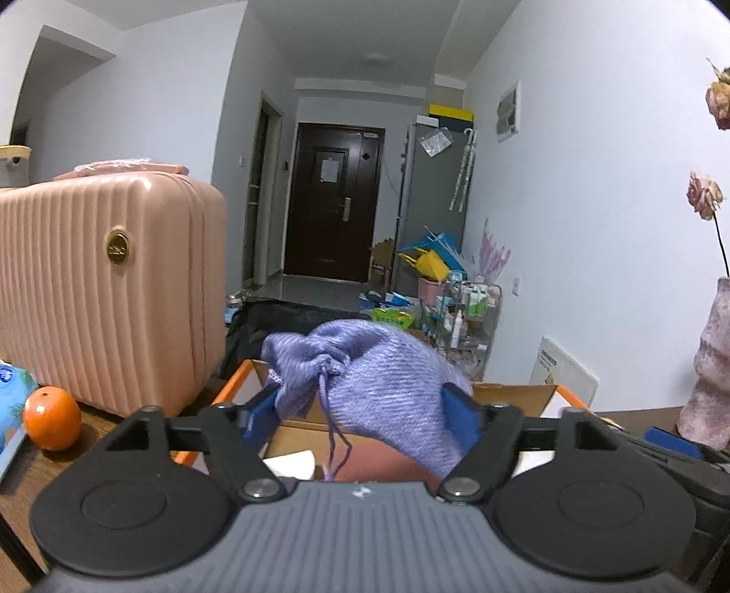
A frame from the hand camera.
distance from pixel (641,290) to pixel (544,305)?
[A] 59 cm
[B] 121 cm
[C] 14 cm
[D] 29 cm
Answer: [A]
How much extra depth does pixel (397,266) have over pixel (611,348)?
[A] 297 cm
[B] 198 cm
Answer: [B]
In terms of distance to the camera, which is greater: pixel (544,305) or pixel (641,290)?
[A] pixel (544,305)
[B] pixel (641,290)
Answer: [A]
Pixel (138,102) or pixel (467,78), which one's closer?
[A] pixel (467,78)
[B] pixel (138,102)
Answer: [B]
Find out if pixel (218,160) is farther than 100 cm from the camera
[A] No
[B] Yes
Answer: [B]
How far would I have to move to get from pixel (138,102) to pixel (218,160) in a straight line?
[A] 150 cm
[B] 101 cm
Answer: [B]
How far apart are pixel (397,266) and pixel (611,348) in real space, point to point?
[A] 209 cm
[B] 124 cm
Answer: [A]
